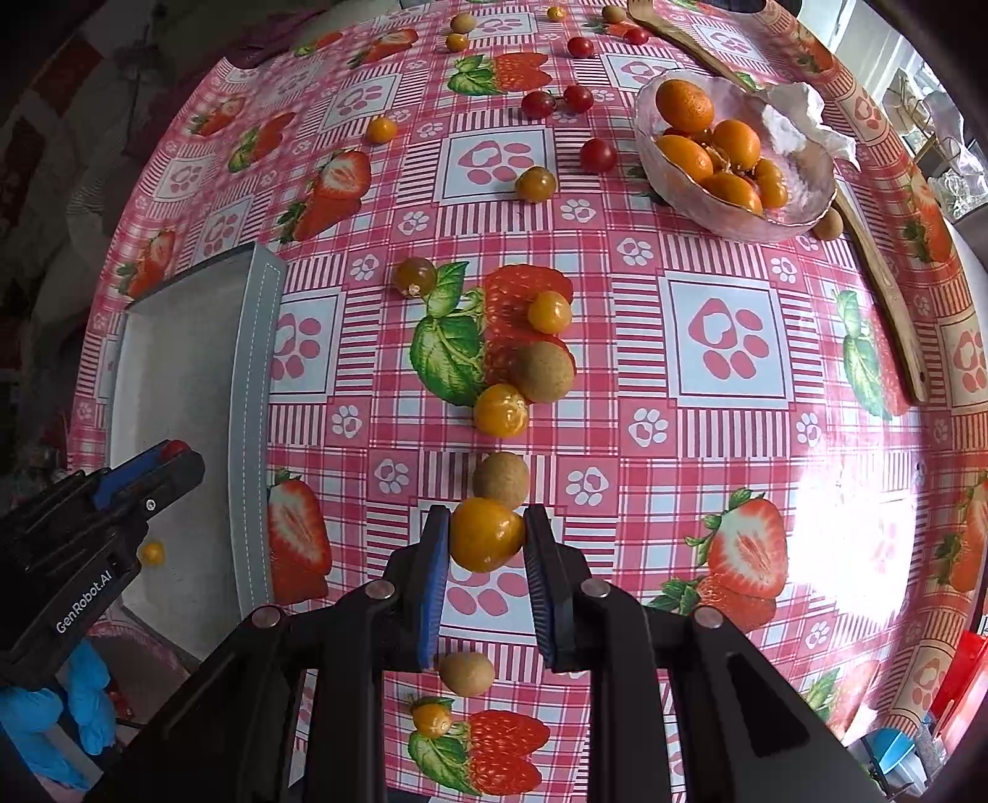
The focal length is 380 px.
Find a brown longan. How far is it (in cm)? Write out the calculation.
Pixel: (501, 480)
Endpoints: (476, 468), (529, 487)
Size in pixels = √((529 − 476)² + (487 − 468)²) = 56 px
Physical size ≈ 2.4 cm
Distance from the camera = focal length × physical size ÷ size in pixels = 380 × 2.4 ÷ 56 = 16.3 cm
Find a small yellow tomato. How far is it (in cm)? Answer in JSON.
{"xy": [433, 720], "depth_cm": 15.8}
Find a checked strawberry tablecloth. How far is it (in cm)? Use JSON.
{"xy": [729, 433], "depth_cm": 16.1}
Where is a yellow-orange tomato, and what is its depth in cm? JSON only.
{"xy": [486, 535], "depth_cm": 11.0}
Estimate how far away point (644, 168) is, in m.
0.17
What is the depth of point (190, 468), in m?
0.14
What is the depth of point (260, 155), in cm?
26.0
